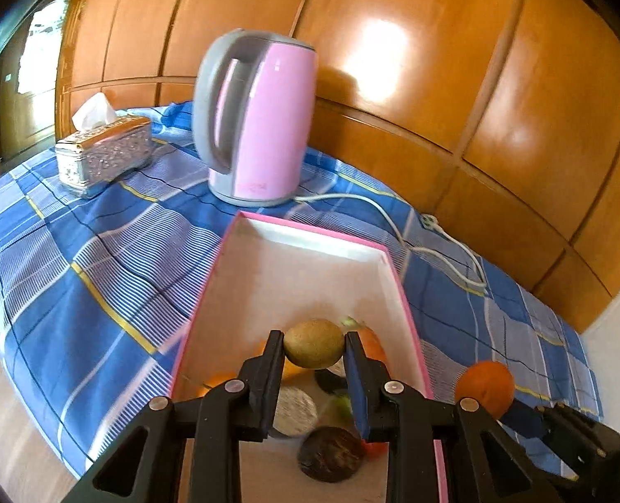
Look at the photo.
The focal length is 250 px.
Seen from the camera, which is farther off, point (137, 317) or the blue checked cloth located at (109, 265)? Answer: the blue checked cloth located at (109, 265)
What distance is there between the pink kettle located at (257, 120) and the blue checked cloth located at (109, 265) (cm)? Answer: 23.1 centimeters
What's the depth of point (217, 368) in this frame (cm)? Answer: 16.1 centimeters
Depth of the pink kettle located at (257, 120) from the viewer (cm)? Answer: 27.0 centimeters
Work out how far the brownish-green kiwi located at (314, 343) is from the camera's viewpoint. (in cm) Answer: 10.2 centimeters
